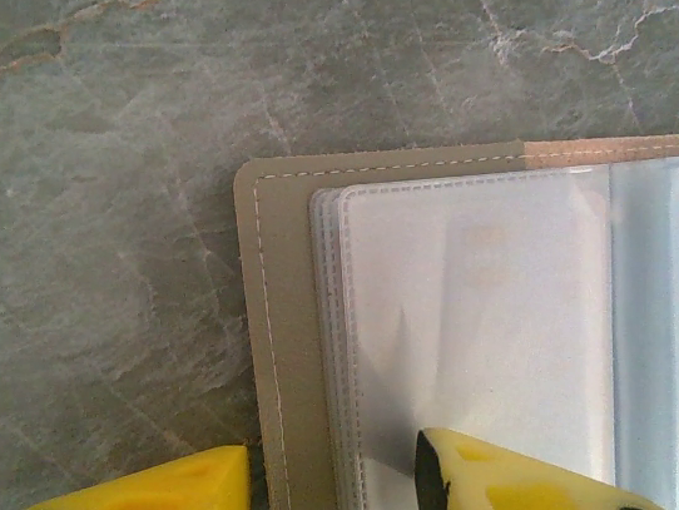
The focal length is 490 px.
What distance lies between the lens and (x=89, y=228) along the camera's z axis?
0.086 metres

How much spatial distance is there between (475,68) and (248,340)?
0.072 meters

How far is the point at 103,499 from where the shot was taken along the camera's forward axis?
0.220ft

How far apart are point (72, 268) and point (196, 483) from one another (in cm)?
4.3

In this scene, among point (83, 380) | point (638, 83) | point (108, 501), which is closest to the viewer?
point (108, 501)

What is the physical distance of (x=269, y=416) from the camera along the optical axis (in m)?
0.096

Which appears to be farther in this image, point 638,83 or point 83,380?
point 638,83

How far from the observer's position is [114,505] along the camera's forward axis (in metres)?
0.068

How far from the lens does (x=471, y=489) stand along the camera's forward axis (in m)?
0.067

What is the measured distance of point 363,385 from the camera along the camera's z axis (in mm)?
91

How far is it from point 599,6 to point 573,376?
0.080 meters

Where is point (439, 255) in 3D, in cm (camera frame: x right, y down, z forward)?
(1.8, 0.0, 9.2)

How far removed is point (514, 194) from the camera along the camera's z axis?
96mm

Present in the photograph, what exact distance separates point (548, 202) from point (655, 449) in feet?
0.212

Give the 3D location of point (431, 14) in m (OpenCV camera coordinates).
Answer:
(0.018, -0.048, 0.100)

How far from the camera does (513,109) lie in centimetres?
10.5

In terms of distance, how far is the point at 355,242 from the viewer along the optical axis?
0.285ft

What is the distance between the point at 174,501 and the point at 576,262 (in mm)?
88

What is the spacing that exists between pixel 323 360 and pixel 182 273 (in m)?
0.031

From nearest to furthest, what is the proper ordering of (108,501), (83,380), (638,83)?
1. (108,501)
2. (83,380)
3. (638,83)

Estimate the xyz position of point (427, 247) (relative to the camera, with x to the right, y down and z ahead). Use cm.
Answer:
(1.6, -0.1, 9.1)

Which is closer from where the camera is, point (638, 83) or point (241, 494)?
point (241, 494)
